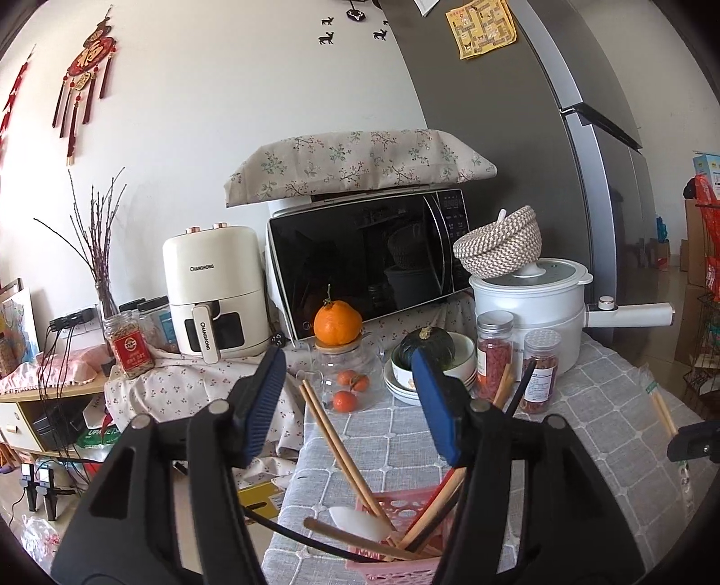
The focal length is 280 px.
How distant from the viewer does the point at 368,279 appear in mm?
565

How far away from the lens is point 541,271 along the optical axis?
0.41 m

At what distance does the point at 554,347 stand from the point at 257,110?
987 mm

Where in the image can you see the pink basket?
(398,573)

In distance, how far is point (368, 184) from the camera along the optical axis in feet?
1.71

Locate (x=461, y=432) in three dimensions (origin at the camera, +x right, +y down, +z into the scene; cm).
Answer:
(3.2, 4.2, 6.5)

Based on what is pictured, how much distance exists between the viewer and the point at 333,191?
494 mm

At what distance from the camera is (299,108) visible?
0.79 m

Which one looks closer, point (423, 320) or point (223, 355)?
point (223, 355)

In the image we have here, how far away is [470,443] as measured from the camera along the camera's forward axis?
6.3 cm

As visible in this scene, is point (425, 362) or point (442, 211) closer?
point (425, 362)

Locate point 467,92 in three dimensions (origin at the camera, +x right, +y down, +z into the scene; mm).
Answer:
(365, -580, 638)

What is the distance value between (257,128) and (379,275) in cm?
62.9

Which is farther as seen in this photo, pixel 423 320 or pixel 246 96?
pixel 246 96

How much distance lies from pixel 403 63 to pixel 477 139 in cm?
53.1

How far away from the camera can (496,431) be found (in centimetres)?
6.1

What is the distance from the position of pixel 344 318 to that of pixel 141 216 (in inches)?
29.26

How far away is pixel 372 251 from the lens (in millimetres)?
558
